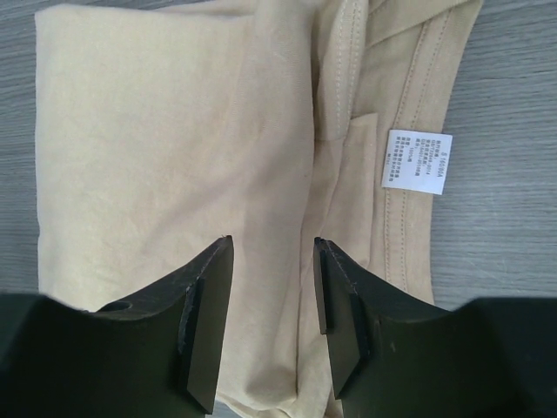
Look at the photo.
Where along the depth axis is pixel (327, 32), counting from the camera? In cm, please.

Estimated at 16.9 centimetres.

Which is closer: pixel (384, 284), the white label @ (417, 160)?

Pixel (384, 284), by the look of it.

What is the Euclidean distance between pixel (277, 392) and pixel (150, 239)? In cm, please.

About 11.5 centimetres.

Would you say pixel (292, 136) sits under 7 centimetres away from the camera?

no

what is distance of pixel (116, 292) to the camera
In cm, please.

I'd say 20.8 centimetres.

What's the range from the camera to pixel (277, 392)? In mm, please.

About 196 millimetres.

